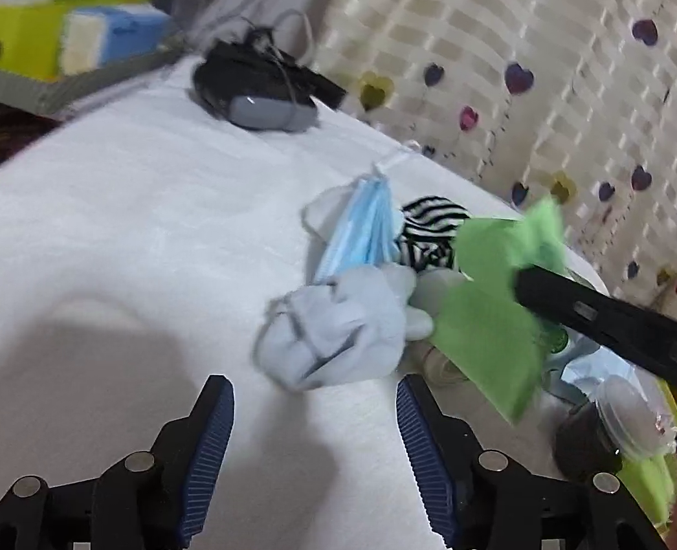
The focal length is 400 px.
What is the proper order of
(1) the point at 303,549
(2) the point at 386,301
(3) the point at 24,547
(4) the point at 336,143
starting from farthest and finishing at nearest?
(4) the point at 336,143, (2) the point at 386,301, (1) the point at 303,549, (3) the point at 24,547

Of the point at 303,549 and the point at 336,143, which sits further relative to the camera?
the point at 336,143

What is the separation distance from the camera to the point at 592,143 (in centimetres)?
70.4

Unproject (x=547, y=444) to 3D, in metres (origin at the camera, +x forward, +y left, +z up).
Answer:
(0.240, -0.152, -0.120)

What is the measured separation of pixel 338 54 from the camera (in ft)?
1.892

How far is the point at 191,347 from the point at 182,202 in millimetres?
122

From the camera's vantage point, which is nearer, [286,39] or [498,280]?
[498,280]

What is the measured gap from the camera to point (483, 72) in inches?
25.89

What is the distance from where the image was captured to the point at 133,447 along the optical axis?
13.3 centimetres

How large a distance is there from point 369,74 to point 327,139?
0.261m

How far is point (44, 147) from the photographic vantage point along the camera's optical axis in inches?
9.21

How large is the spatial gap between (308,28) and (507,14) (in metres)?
0.380

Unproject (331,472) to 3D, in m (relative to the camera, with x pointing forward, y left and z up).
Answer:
(0.166, 0.002, -0.089)

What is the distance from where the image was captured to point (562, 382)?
270mm

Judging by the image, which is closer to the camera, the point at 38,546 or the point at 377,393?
the point at 38,546

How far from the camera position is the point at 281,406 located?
0.592ft

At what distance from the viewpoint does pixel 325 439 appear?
177 millimetres

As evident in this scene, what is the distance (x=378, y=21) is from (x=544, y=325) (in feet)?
1.984

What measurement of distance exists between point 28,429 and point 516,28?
34.19 inches

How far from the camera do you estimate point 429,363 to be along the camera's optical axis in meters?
0.227

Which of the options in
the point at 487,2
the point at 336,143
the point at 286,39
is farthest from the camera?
the point at 286,39

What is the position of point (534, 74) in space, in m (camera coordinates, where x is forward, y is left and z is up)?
(0.646, -0.390, 0.392)

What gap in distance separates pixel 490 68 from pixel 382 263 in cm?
62.5
